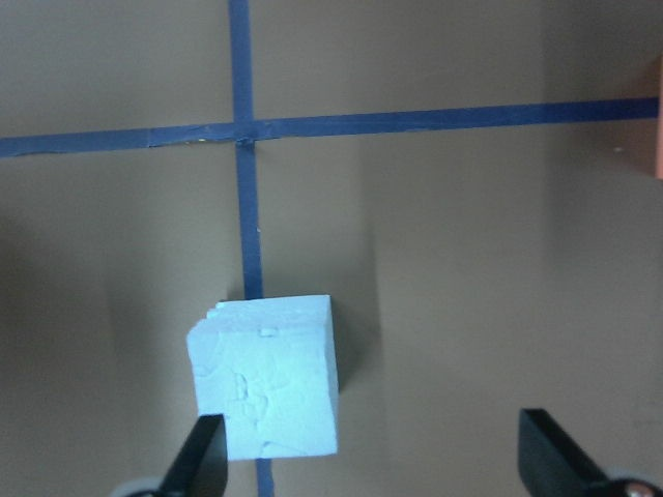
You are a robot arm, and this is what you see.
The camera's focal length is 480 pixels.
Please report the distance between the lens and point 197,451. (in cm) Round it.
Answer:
About 12 cm from the camera.
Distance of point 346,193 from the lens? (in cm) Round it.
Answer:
Point 346,193 sits about 25 cm away.
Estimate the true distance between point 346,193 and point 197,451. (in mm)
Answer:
Looks like 155 mm.
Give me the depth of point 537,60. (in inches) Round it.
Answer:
That's 9 in.
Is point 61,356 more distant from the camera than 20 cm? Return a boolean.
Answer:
true
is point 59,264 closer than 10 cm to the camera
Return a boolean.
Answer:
false
